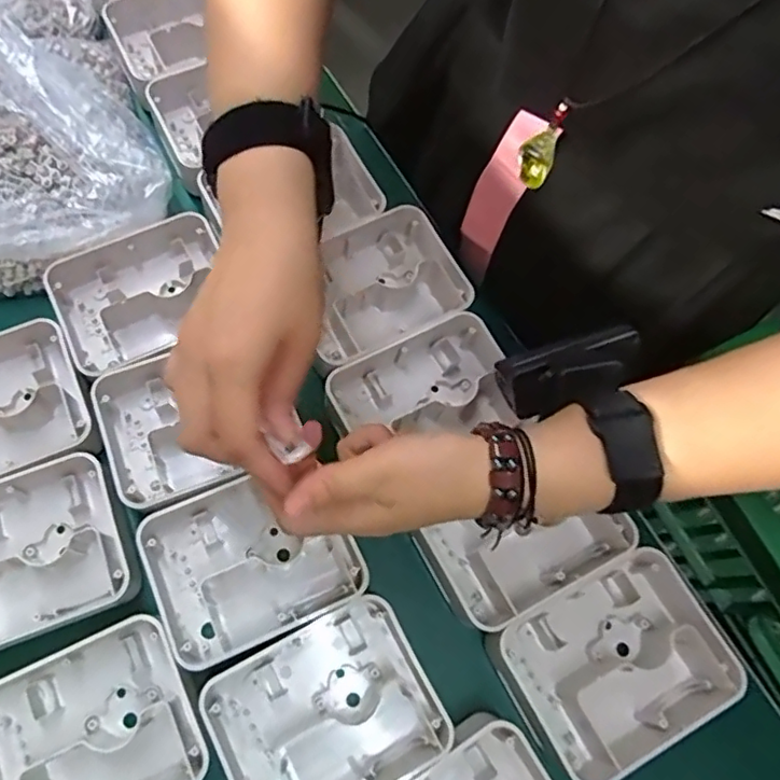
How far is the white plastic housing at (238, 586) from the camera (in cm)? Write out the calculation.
Edges: (162, 620), (354, 540)
Real size: about 13.7 cm
Apparent size = sqrt((354 - 162)^2 + (620 - 540)^2) = 208 px
Focal length: about 610 px
Distance from the camera = focal length * real size / apparent size = 610 * 13.7 / 208 = 40.2 cm
